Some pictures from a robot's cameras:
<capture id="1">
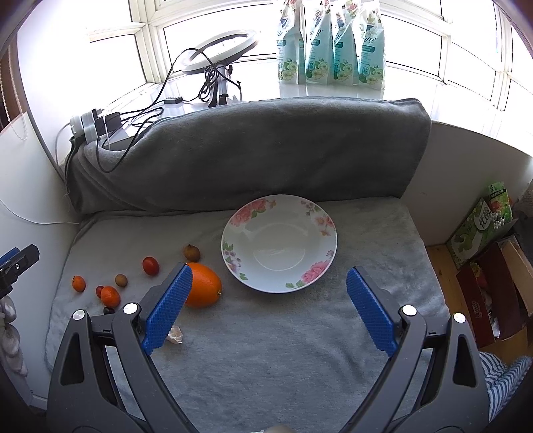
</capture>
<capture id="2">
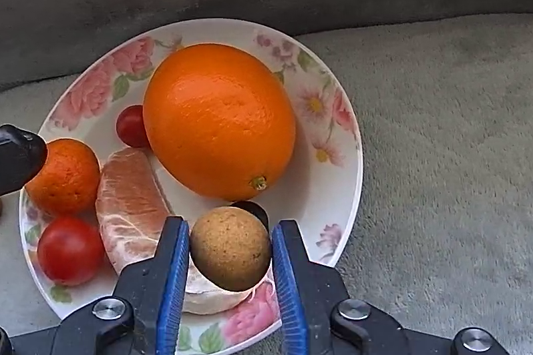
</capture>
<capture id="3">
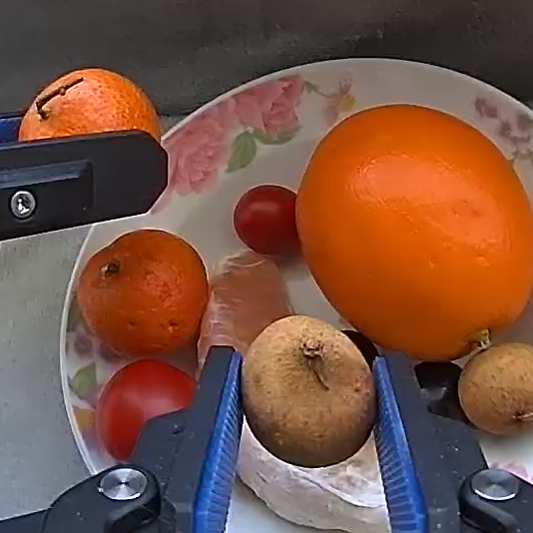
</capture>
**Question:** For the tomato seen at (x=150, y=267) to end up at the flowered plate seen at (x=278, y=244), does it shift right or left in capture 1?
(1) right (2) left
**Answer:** (1) right

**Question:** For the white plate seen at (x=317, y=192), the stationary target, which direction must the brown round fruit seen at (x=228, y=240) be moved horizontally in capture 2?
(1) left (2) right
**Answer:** (2) right

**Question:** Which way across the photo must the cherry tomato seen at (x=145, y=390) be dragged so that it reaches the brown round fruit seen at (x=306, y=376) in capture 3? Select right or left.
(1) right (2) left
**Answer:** (1) right

